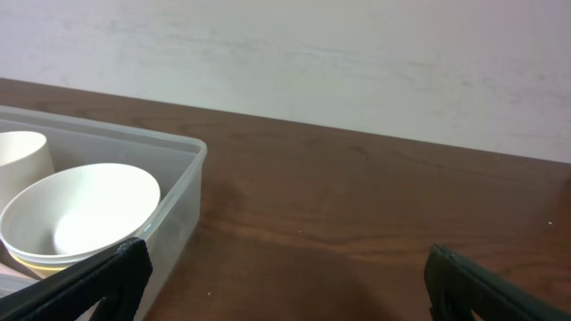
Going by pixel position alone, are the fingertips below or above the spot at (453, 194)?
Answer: below
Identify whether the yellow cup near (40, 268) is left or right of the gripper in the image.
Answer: left
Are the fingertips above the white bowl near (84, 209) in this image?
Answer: no
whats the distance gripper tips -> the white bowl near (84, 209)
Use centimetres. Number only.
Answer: 26.1
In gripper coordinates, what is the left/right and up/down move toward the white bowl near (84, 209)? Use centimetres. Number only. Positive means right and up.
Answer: (-19.1, -8.6)
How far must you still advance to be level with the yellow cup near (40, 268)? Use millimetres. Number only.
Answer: 82
